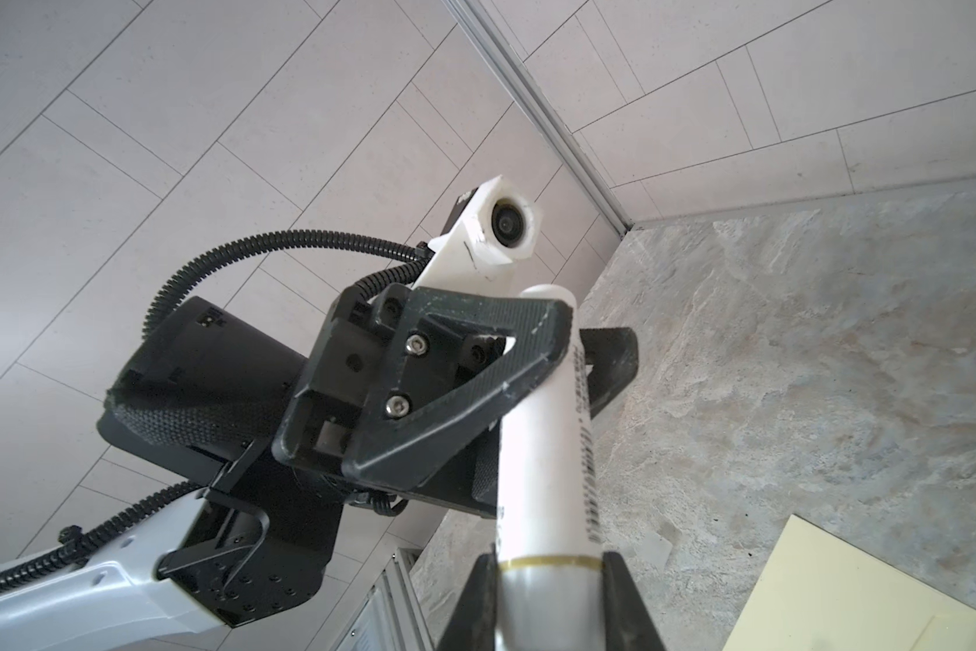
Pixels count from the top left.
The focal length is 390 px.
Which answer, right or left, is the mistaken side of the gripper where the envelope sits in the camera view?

Left.

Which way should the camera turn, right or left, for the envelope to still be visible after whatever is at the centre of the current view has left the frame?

Right.

